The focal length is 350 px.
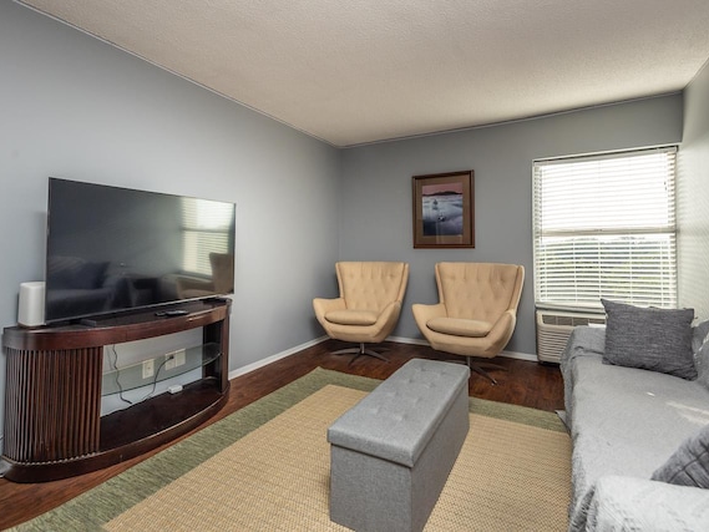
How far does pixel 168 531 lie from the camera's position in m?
1.46

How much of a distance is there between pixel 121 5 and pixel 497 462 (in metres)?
3.30

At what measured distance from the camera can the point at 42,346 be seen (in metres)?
1.78

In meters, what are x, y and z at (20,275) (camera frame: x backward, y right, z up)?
(-1.98, -1.86, -0.06)

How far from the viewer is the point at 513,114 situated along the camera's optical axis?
144 inches

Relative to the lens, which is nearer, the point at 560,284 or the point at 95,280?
the point at 95,280

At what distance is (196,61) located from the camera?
8.61 ft

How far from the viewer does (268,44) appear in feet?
7.86

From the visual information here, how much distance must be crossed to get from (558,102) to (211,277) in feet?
11.7

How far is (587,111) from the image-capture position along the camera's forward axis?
139 inches

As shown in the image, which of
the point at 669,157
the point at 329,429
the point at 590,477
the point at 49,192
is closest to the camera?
the point at 590,477

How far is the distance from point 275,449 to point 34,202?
1991mm

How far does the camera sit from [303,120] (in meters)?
3.86

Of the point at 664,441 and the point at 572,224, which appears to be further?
the point at 572,224

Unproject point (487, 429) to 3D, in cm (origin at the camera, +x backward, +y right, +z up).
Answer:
(-228, 86, -105)

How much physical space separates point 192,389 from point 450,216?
3.22 metres

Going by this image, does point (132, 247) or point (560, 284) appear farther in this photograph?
point (560, 284)

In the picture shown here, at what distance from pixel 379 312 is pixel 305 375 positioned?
1088mm

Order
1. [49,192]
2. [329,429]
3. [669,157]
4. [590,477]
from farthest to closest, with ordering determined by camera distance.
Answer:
[669,157], [49,192], [329,429], [590,477]

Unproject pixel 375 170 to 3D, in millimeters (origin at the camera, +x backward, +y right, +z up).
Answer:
(-4711, 285, 1274)

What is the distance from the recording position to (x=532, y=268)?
151 inches

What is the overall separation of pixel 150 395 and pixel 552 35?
147 inches

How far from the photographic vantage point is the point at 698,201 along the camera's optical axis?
2789mm
